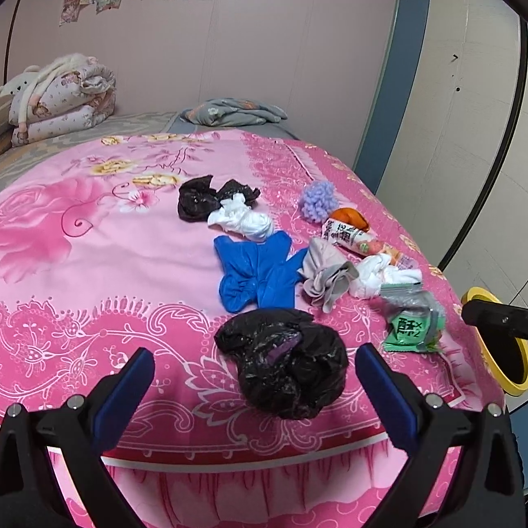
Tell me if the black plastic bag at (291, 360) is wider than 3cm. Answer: Yes
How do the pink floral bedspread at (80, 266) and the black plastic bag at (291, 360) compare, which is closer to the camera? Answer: black plastic bag
